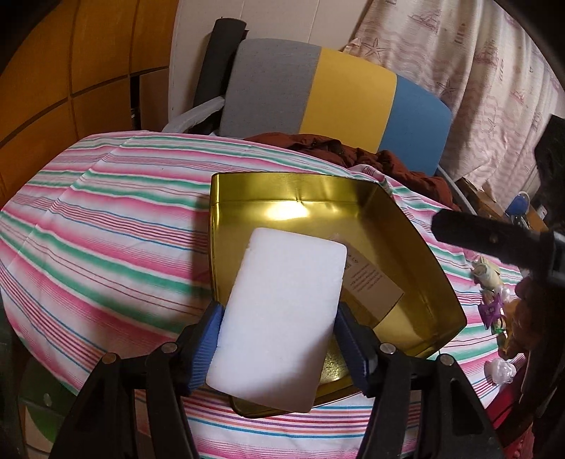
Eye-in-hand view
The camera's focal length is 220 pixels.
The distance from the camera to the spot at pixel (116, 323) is 15.5 cm.
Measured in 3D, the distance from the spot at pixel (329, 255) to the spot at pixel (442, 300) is 20.2 cm.
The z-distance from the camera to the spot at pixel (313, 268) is 11.5 cm.
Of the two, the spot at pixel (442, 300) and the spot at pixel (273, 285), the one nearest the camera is the spot at pixel (273, 285).
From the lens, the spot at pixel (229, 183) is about 26.5 cm away.
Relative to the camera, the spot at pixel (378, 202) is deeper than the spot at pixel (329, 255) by 19.6 cm.
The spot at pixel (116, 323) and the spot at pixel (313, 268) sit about 18.8 cm from each other.
